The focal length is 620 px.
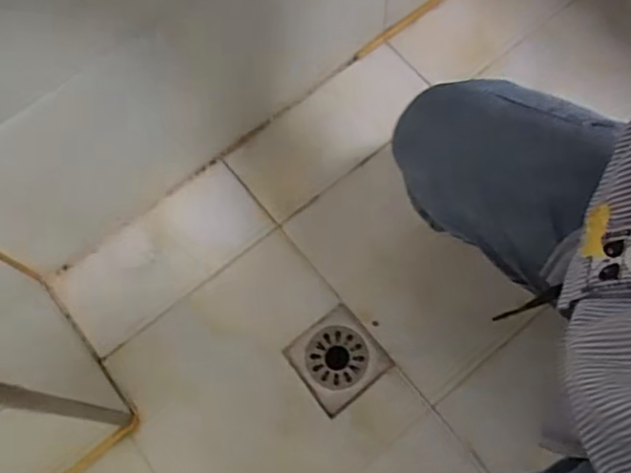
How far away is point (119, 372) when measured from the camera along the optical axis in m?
0.76

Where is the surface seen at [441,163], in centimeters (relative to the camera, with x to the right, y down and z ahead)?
(11.6, -6.7, 56.8)

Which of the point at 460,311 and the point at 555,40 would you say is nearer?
the point at 460,311

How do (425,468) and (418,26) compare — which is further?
(418,26)

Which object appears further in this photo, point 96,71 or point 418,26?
point 418,26

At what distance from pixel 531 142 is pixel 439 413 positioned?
0.34 m

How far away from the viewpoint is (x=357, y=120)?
85.9 cm

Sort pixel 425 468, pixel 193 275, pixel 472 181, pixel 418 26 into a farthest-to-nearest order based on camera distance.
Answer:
1. pixel 418 26
2. pixel 193 275
3. pixel 425 468
4. pixel 472 181

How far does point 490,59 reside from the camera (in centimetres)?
86.3

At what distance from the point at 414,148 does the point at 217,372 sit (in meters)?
0.36

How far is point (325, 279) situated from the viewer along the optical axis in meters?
0.79

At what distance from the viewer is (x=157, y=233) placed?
0.81 meters

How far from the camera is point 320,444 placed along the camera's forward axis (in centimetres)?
72.8

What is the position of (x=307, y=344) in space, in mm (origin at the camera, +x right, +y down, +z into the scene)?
(-9, 133, 761)

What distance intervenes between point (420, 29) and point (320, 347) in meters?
0.47

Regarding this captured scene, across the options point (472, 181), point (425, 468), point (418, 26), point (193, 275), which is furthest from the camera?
point (418, 26)

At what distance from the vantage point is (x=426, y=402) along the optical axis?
72.9 cm

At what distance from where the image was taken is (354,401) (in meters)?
0.74

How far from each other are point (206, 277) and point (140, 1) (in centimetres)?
35.6

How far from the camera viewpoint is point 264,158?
835mm

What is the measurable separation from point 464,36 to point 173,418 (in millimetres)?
637

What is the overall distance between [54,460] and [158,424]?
0.12 meters

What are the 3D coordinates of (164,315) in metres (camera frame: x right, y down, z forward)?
(-0.190, 0.100, 0.780)
